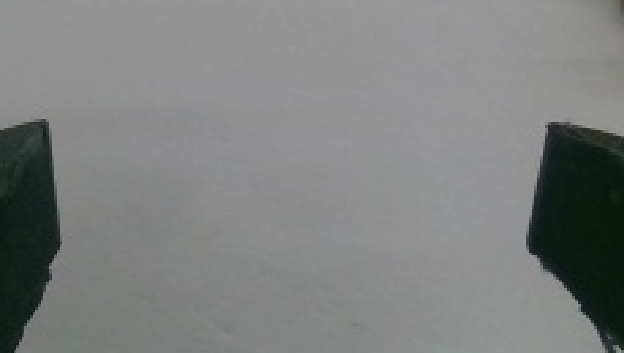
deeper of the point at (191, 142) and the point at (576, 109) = The point at (576, 109).
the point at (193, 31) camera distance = 21.6 cm.
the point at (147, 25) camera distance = 21.1 cm.
